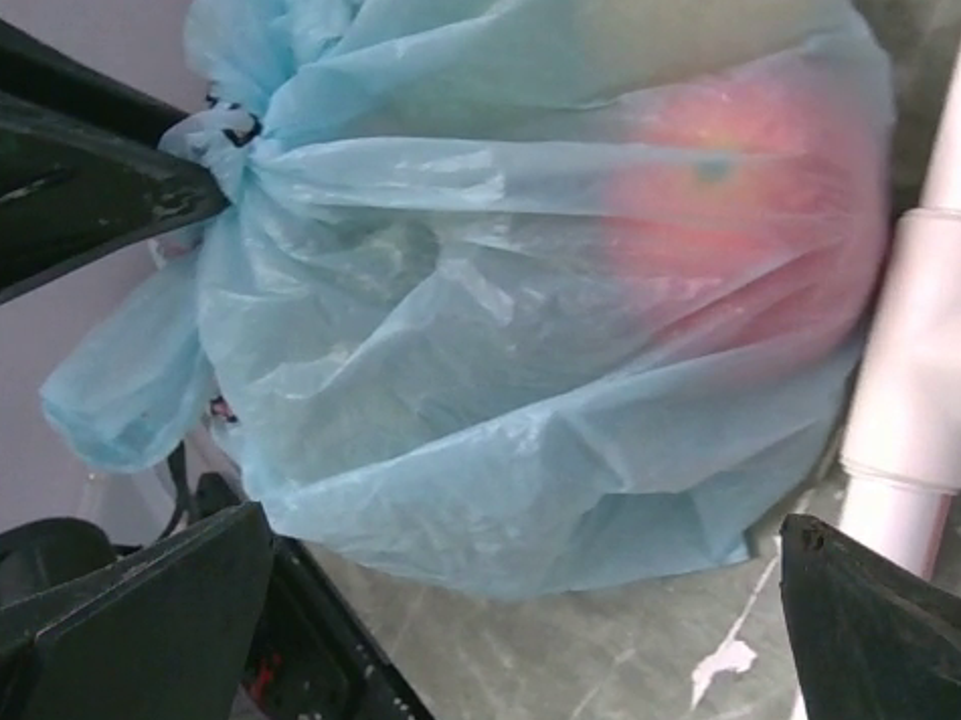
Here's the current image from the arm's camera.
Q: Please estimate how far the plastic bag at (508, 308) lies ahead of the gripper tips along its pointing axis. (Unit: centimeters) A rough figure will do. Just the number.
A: 8
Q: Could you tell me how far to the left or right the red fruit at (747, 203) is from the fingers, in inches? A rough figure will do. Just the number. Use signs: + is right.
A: 2
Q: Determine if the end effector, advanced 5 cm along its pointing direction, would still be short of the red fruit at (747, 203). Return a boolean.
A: true
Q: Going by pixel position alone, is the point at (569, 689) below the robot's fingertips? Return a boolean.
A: true
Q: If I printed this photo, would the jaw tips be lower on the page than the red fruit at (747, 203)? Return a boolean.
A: true
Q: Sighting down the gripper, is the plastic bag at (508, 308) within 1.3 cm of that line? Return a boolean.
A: false
